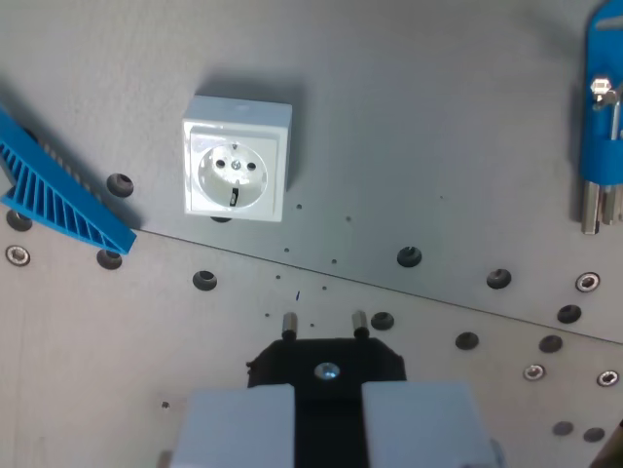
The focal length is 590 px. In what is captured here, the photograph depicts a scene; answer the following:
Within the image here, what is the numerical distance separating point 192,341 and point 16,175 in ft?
0.586

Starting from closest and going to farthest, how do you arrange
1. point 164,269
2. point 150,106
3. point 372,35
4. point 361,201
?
point 372,35, point 150,106, point 361,201, point 164,269

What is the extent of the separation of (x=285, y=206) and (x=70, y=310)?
191mm

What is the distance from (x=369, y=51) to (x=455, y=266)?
0.552ft

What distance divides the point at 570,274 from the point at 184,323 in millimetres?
294

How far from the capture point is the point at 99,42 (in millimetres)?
364

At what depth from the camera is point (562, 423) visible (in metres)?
0.510

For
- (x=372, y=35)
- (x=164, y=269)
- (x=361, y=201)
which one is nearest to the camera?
(x=372, y=35)

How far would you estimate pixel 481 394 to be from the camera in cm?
49.3

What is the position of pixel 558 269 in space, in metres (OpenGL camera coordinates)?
(0.182, -0.023, -0.435)

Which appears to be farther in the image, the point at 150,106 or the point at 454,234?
the point at 454,234

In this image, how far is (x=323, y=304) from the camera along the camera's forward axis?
45.0 cm

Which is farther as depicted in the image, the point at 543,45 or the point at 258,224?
the point at 258,224

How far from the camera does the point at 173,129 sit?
38.7 centimetres

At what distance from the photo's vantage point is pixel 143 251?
43.1 cm

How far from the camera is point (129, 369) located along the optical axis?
0.484 meters

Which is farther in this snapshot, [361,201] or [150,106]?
[361,201]

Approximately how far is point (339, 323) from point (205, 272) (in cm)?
11.0

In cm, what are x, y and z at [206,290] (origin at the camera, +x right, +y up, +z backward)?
(-7.8, -3.9, -44.6)

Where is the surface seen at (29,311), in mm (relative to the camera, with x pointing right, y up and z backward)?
(-217, -56, -460)

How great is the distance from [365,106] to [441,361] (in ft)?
0.720

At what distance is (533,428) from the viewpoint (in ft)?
1.684

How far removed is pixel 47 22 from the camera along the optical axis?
360 mm
